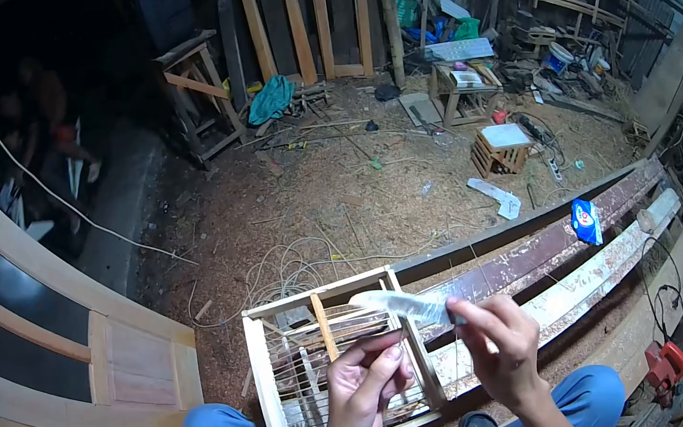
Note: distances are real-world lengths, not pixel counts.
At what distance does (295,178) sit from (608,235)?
78.61 inches

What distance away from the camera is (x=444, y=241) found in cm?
136.6

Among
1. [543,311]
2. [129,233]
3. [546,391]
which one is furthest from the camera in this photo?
[129,233]

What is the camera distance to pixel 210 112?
2134 millimetres

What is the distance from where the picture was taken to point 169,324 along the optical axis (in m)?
1.07

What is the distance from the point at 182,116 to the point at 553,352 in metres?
2.51

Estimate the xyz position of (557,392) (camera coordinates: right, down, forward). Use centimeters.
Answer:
(32.8, 27.4, 27.9)

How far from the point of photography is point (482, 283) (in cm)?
68.0

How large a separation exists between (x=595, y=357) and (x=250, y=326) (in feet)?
2.94

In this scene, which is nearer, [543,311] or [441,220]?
[543,311]

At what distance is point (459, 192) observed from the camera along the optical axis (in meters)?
1.52

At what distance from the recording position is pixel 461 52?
6.880ft

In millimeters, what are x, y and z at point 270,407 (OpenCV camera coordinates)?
(-93, 243, 293)

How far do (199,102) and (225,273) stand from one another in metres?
1.39

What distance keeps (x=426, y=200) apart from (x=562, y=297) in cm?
96.1

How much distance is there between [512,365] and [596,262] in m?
0.81

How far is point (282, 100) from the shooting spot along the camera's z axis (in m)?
2.01

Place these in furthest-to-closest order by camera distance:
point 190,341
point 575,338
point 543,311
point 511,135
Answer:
point 511,135 → point 190,341 → point 575,338 → point 543,311

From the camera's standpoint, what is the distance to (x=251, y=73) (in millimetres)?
2251

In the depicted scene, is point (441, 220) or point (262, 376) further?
point (441, 220)

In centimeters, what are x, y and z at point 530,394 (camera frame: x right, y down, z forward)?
(19.2, 18.6, 20.1)

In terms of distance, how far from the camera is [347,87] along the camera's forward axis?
2.19m
